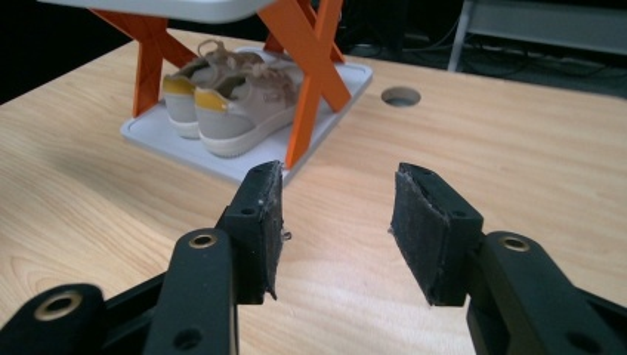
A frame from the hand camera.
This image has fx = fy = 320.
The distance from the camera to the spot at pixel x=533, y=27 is one hundred thirty-one centimetres.
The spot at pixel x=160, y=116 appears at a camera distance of forty-one centimetres.
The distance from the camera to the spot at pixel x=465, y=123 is thirty-six centimetres.
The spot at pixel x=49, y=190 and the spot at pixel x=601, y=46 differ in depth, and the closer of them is the spot at pixel x=49, y=190.
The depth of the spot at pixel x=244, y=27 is one hundred thirty-five centimetres.
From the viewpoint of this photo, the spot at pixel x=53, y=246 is twenty-nine centimetres away.
